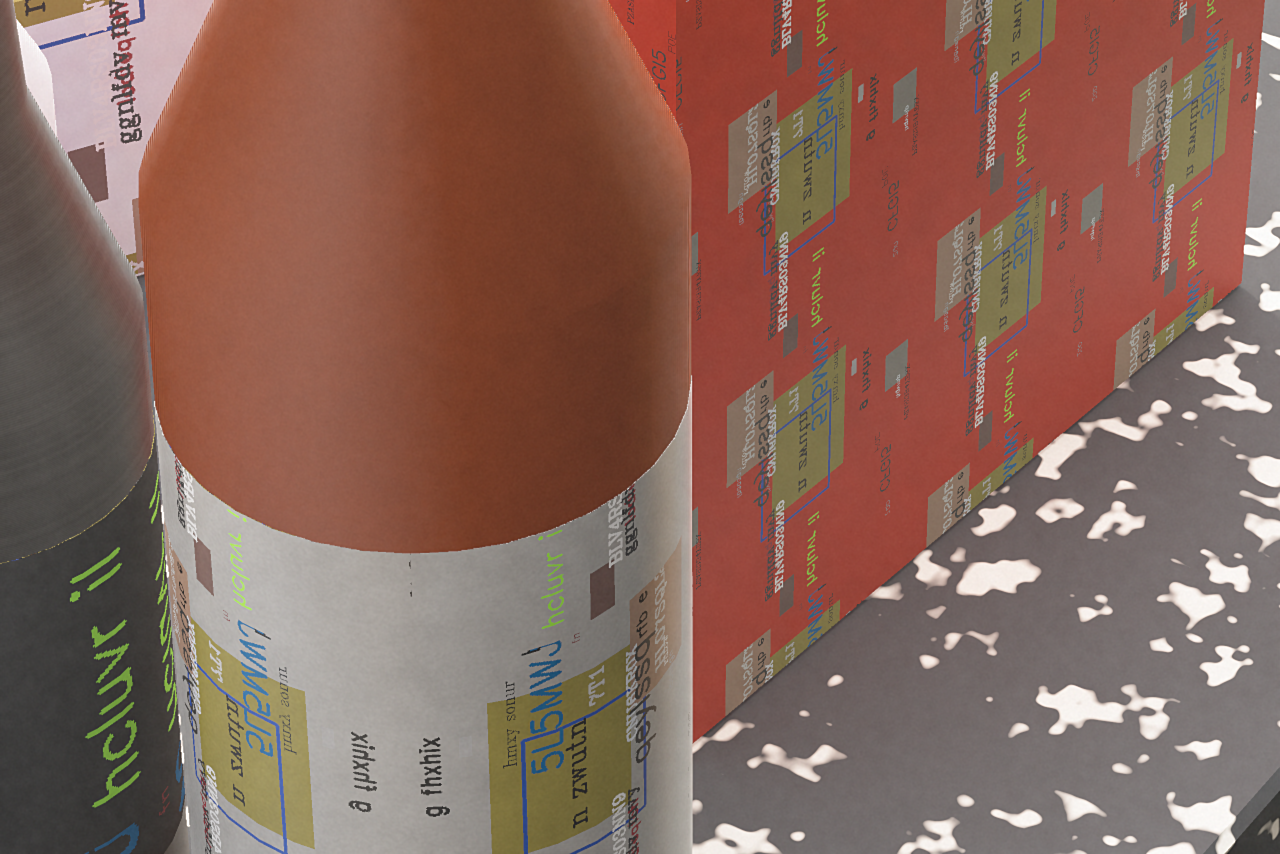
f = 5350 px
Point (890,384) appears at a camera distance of ninety-two centimetres.
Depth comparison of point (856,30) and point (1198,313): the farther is point (1198,313).
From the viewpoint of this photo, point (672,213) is seventy-three centimetres away.
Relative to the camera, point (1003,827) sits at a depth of ninety centimetres.
